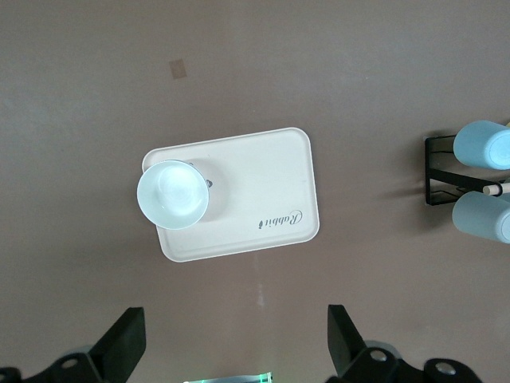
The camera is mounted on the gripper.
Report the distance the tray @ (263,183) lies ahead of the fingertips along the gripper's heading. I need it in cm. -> 42.1 centimeters
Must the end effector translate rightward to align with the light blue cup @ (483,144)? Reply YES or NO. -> YES
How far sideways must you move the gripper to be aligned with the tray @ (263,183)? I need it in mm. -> right 21 millimeters
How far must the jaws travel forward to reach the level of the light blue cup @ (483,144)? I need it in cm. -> 28.2 centimeters
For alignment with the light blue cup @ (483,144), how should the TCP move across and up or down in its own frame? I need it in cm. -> right 33.1 centimeters, up 11.0 centimeters
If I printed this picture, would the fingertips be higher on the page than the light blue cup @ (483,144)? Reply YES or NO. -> NO
